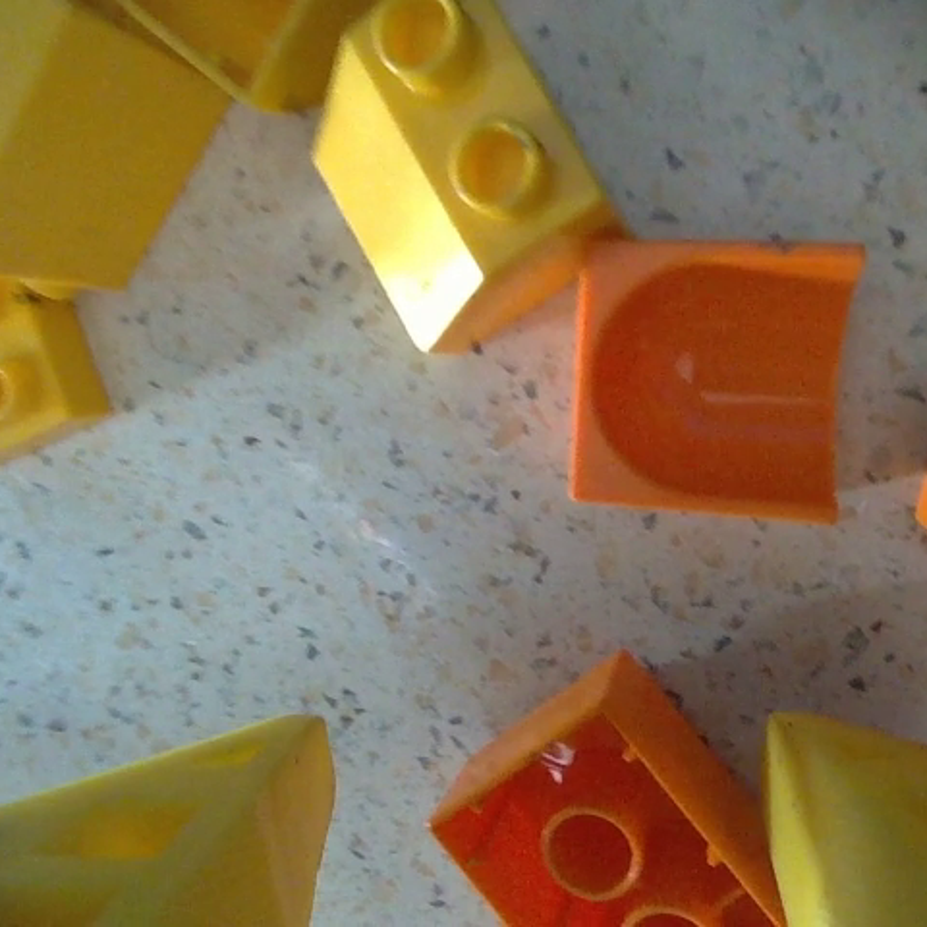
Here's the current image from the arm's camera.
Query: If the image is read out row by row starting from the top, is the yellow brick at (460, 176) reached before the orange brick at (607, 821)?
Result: Yes
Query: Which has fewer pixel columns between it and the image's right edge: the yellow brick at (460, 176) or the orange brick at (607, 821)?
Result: The orange brick
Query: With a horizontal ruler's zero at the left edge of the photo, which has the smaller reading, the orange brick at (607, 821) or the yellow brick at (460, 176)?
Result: The yellow brick
